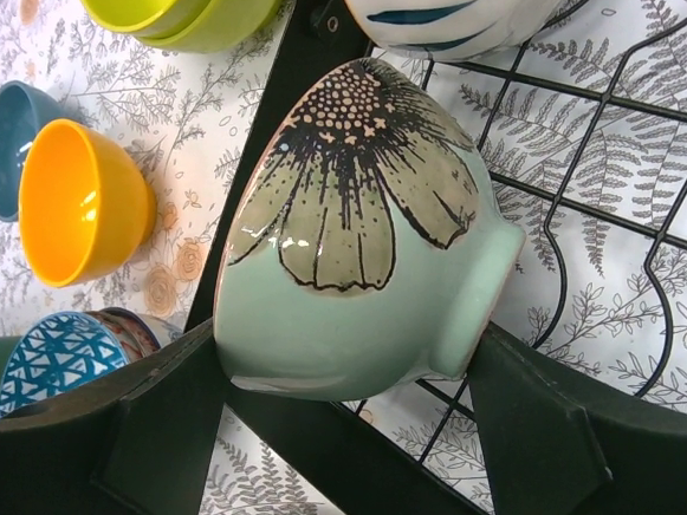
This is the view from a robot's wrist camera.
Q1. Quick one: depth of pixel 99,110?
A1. It's roughly 39.2 cm from the lens.

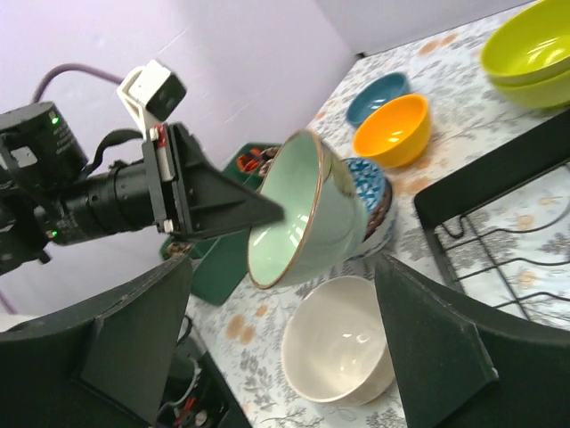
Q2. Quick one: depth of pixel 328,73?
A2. It's roughly 87.9 cm from the lens.

